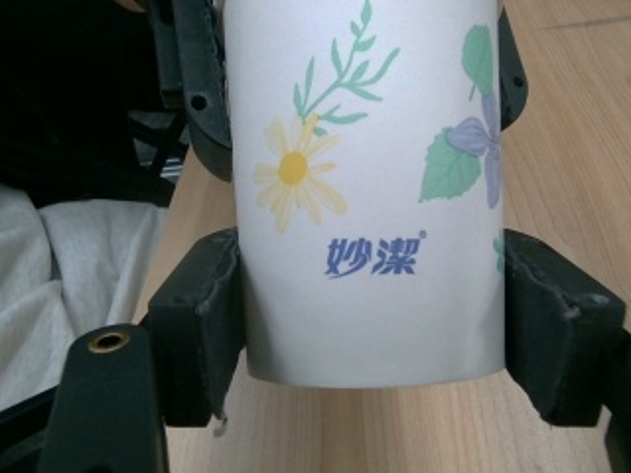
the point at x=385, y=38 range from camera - 7.0 cm
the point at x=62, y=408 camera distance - 5.5 cm
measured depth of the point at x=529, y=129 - 29.3 cm
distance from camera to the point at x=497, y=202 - 8.0 cm
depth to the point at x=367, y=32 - 7.0 cm
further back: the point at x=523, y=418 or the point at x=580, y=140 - the point at x=580, y=140
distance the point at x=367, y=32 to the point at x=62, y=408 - 7.0 cm
